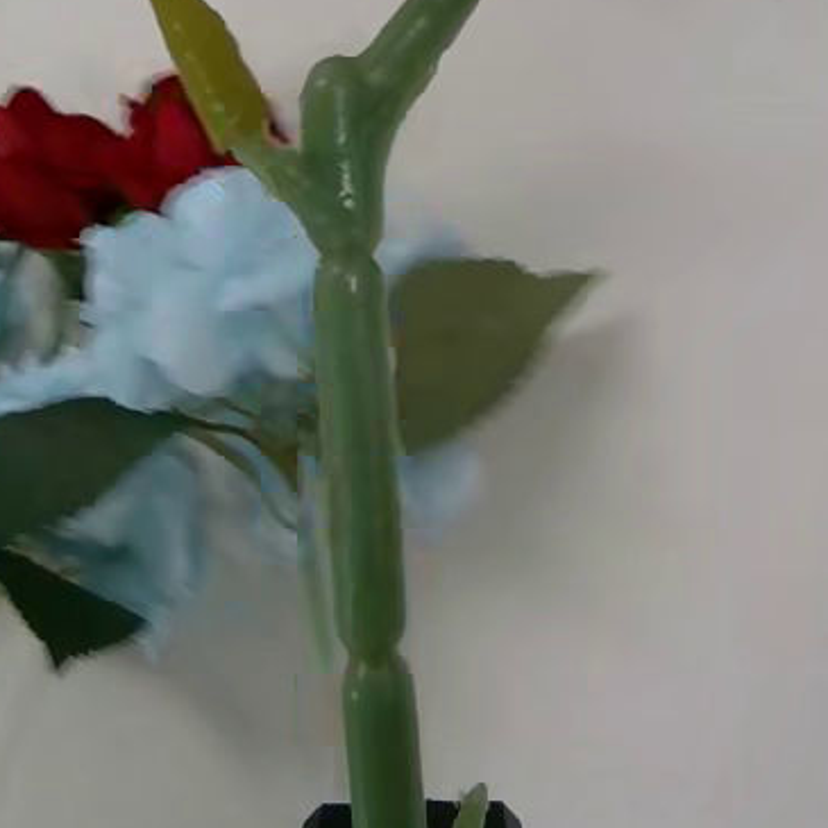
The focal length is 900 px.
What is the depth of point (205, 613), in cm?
36.8
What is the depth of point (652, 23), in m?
0.324
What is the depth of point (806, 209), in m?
0.284
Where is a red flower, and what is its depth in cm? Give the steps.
Location: (32, 173)
Endpoints: (6, 237), (71, 115)
Apparent span = √((71 − 6)² + (237 − 115)²) = 138 px
Actual span ≈ 6.3 cm
Depth = focal length × actual span ÷ apparent span = 900 × 6.3 ÷ 138 = 41.1 cm
